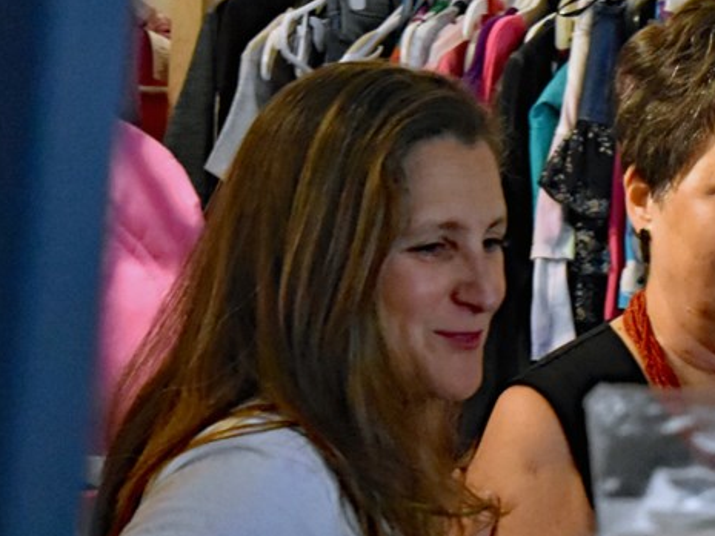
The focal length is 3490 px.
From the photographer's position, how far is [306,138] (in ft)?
8.70

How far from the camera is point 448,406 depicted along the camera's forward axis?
304 centimetres

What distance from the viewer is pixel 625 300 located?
4.94 metres

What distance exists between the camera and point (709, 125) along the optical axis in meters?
3.38

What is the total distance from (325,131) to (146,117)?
381cm

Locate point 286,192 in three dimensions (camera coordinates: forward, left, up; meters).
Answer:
(2.62, 0.05, 0.06)

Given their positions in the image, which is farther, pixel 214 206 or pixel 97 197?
pixel 214 206

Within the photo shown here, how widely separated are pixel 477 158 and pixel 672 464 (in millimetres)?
1812

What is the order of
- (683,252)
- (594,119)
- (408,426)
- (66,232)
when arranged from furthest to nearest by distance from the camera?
1. (594,119)
2. (683,252)
3. (408,426)
4. (66,232)

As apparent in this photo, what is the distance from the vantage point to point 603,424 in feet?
3.41

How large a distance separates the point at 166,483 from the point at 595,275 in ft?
9.50

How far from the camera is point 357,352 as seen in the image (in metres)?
2.56

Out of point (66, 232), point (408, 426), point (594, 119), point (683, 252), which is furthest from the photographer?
point (594, 119)

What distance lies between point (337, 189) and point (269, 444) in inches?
15.7

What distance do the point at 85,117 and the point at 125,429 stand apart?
6.81ft

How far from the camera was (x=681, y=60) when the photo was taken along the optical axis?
3453mm

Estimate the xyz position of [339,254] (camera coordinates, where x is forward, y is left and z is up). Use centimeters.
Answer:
(259, 1, 1)

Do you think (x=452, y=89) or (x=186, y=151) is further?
(x=186, y=151)

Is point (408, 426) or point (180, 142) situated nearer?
point (408, 426)

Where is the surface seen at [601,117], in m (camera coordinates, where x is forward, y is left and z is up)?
(5.01, -0.35, 0.22)

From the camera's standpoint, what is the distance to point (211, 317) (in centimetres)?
261

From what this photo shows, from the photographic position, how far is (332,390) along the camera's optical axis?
2.49m

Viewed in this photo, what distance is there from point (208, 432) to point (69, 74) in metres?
1.83
